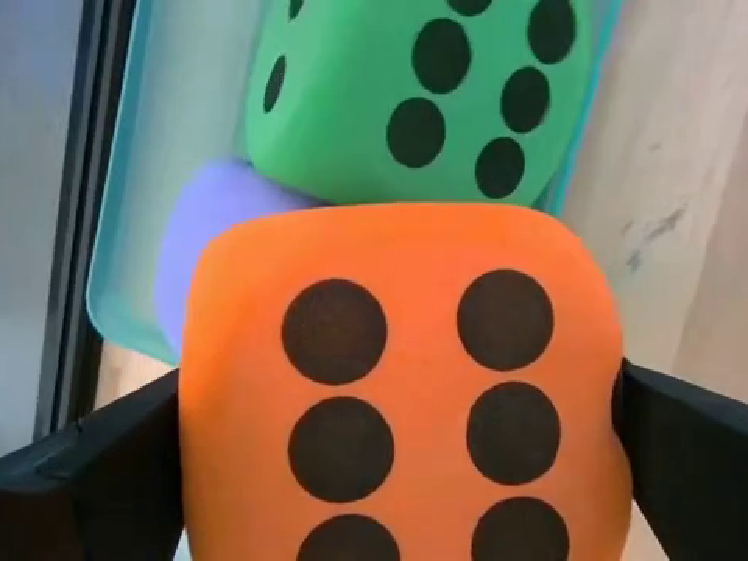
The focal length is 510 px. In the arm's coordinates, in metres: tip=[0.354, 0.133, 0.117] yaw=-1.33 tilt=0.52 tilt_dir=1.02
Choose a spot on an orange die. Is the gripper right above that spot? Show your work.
Orange die: pixel (399, 368)
Going straight down, the gripper lands at: (407, 373)
Error right in the image: about 0.006 m
Error up in the image: about 0.005 m
Image right, in the arm's axes = (cos(yaw), sin(yaw)) = (cos(-1.33), sin(-1.33)) = (0.238, -0.971)
Image up, in the arm's axes = (-sin(yaw), cos(yaw)) = (0.971, 0.238)
Move = error right * image right + error up * image up = 0.006 * (0.238, -0.971) + 0.005 * (0.971, 0.238) = (0.006, -0.005) m
Goal = tip + move = (0.354, 0.133) + (0.006, -0.005) = (0.360, 0.128) m
Distance to move = sqrt(0.006^2 + (-0.005)^2) = 0.008 m
Lined up (within 0.02 m)? 0.008 < 0.02, so yes
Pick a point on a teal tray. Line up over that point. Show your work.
Teal tray: pixel (178, 127)
Going straight down, the gripper lands at: (407, 373)
Error right in the image: about -0.167 m
Error up in the image: about 0.110 m
Image right, in the arm's axes = (cos(yaw), sin(yaw)) = (cos(-1.33), sin(-1.33)) = (0.238, -0.971)
Image up, in the arm's axes = (-sin(yaw), cos(yaw)) = (0.971, 0.238)
Move = error right * image right + error up * image up = -0.167 * (0.238, -0.971) + 0.110 * (0.971, 0.238) = (0.067, 0.188) m
Goal = tip + move = (0.354, 0.133) + (0.067, 0.188) = (0.421, 0.321) m
Distance to move = sqrt(0.067^2 + 0.188^2) = 0.200 m
Lined up already (within 0.02 m)? 0.200 >= 0.02, so no
